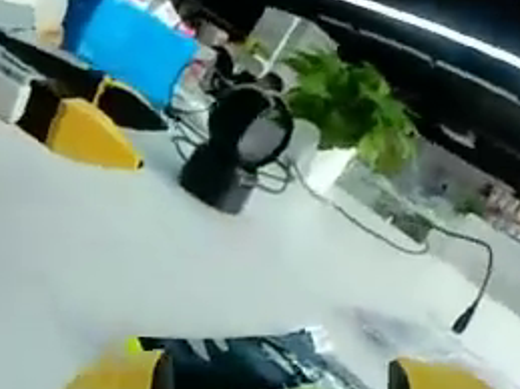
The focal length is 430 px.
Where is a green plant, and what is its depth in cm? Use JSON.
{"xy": [342, 97], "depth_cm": 89.7}
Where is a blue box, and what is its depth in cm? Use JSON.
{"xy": [119, 37], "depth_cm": 62.4}
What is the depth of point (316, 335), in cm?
27.6
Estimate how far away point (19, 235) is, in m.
0.19
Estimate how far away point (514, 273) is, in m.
1.03
